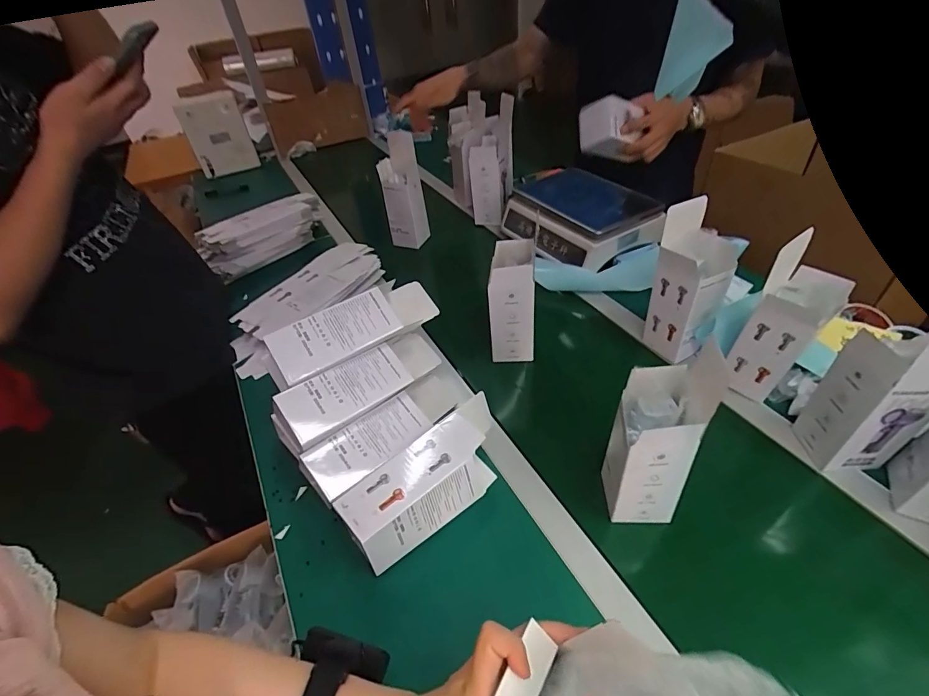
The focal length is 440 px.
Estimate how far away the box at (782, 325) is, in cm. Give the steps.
Opposite edges: (829, 272), (730, 388)
True span ≈ 20.4 cm
Span in pixels = √((829 - 730)² + (388 - 272)²) = 153 px
Distance from the camera = focal length × true span / span in pixels = 440 × 20.4 / 153 = 58.7 cm
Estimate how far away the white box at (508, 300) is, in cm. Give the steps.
Opposite edges: (510, 239), (510, 362)
True span ≈ 20.0 cm
Span in pixels = 362 - 239 = 123 px
Distance from the camera = focal length × true span / span in pixels = 440 × 20.0 / 123 = 71.5 cm
